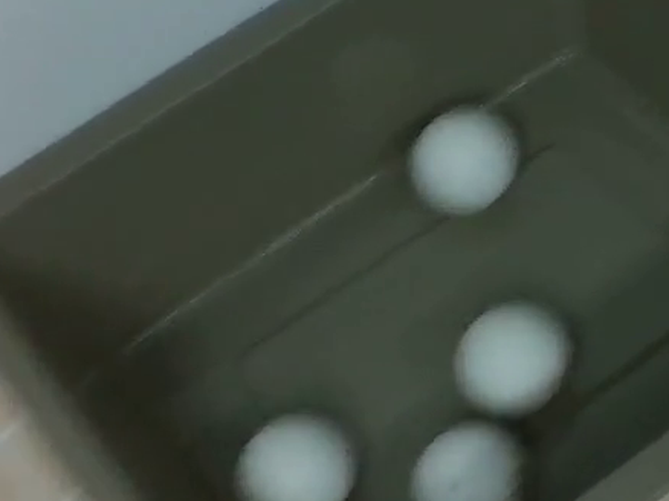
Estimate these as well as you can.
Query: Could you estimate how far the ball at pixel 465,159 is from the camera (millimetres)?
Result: 532 millimetres.
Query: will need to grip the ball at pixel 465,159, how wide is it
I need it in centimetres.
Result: 4.4 centimetres.
